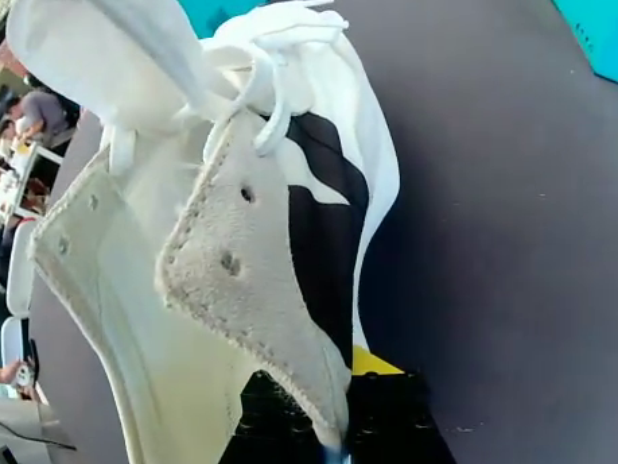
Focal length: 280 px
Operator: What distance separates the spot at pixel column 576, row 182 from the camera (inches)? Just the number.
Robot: 5
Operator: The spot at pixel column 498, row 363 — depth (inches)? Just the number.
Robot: 5
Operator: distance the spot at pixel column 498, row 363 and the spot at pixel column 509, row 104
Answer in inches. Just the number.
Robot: 7
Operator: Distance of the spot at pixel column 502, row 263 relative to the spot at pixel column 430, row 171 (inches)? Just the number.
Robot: 3
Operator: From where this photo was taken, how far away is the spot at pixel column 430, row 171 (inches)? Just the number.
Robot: 7
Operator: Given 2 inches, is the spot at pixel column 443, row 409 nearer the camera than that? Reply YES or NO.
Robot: NO
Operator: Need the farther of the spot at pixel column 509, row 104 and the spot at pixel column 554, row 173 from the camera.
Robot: spot at pixel column 509, row 104
